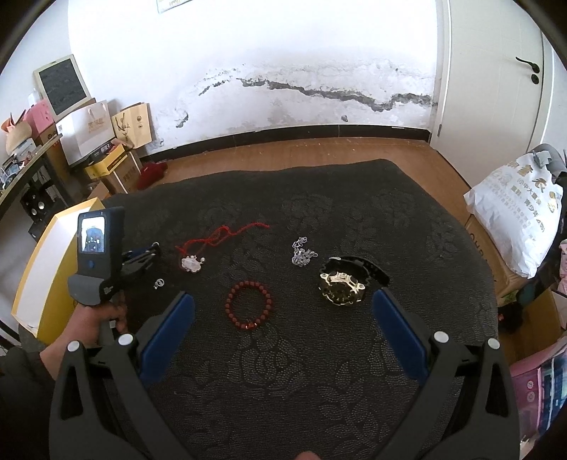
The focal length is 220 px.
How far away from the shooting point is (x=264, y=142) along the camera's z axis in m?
1.550

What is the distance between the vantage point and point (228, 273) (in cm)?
30.6

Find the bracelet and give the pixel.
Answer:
(249,304)

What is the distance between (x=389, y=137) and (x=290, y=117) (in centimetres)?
79.8

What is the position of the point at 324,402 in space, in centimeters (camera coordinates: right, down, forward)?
(4.2, 18.5, 17.9)

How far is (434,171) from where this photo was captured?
1.176 metres

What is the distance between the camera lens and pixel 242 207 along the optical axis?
39.9cm

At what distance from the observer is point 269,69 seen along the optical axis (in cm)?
113.9

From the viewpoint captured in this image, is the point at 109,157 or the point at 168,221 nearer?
the point at 168,221

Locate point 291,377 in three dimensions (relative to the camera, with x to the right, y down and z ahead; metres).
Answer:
(0.007, 0.162, 0.204)

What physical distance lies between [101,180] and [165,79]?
847 mm

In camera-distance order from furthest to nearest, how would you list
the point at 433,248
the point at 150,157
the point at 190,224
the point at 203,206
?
the point at 150,157, the point at 203,206, the point at 190,224, the point at 433,248

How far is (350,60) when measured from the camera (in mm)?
1067

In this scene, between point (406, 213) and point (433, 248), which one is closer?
point (433, 248)

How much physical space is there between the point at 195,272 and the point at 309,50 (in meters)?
1.467

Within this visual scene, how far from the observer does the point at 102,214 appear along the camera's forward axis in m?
0.195

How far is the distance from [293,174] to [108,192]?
1.369 m

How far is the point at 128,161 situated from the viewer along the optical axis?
1233 mm
